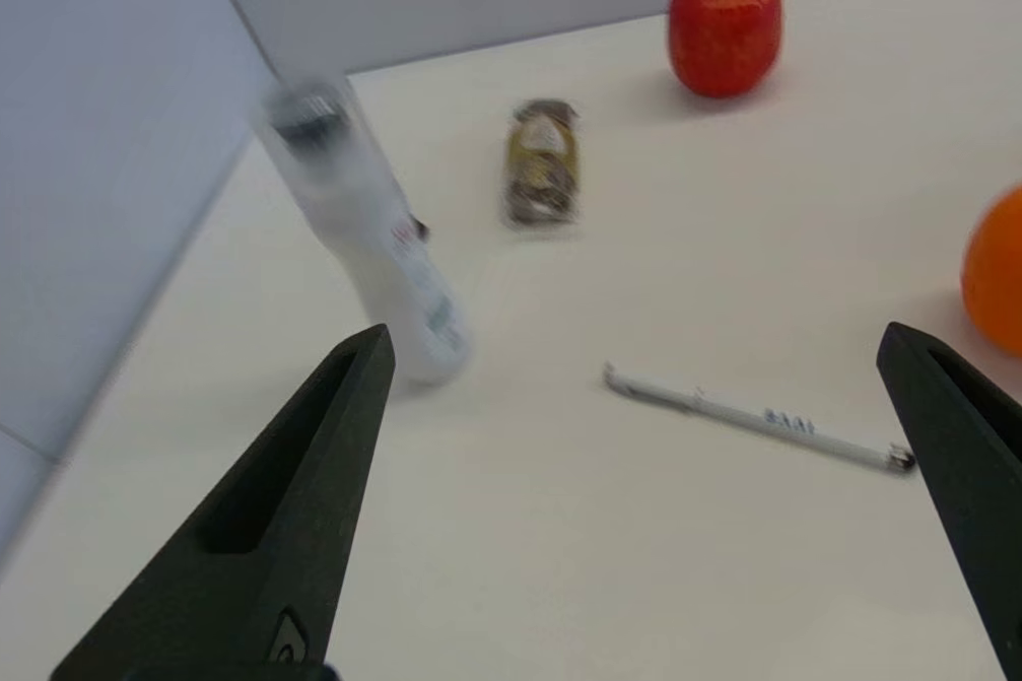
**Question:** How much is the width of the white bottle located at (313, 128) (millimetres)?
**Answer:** Around 35 mm across.

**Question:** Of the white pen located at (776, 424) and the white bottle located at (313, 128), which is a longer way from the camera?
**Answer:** The white pen, it's more distant.

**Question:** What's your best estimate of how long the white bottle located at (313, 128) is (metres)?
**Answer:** About 0.142 m.

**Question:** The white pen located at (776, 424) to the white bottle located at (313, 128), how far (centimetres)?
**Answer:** 21.0 cm

